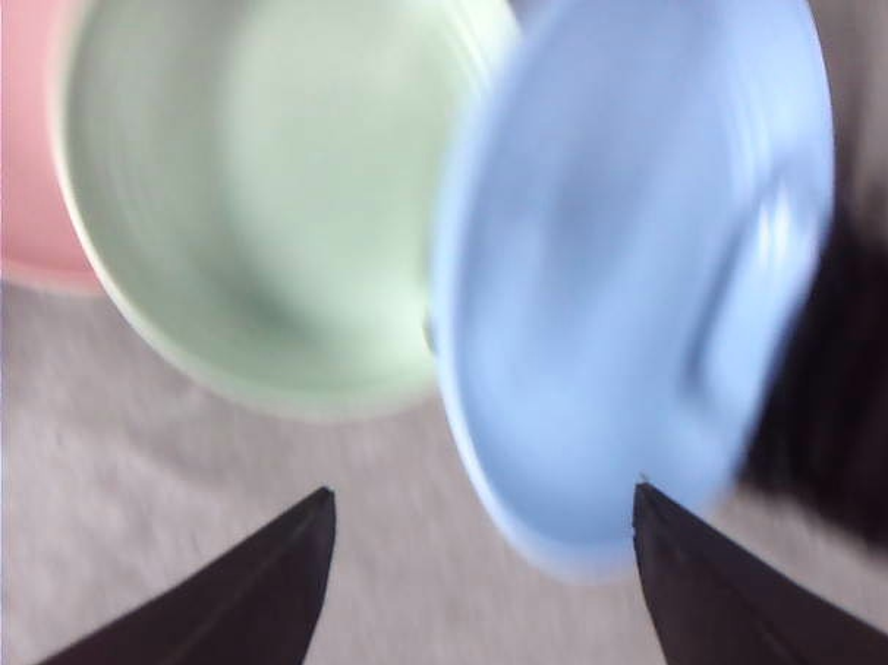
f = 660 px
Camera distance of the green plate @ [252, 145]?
The depth is 26.6 cm.
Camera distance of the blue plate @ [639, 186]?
The depth is 23.7 cm.
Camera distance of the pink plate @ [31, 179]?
The depth is 31.1 cm.
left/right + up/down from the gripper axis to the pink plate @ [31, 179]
To center the pink plate @ [31, 179] on the tool axis, the gripper moves 21.1 cm to the left and 3.4 cm up.
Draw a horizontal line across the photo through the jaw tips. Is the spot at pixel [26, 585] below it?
Yes.
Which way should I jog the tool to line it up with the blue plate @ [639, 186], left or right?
From what I can see, right.
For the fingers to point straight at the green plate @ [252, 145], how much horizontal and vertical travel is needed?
Move the gripper 9.2 cm to the left and 5.2 cm up.
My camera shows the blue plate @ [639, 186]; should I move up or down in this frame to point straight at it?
Shift up.
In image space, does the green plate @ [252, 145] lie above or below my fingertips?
In the shot, the green plate @ [252, 145] is above the fingertips.
